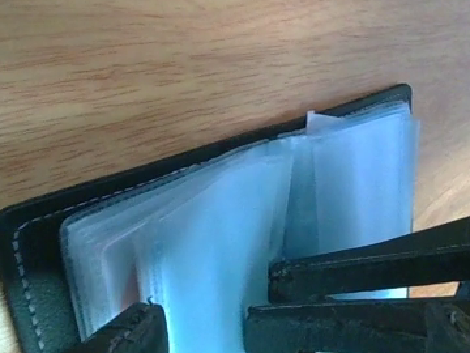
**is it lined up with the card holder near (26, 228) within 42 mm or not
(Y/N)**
N

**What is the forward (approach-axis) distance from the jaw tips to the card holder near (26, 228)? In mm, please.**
That'd be 15 mm.

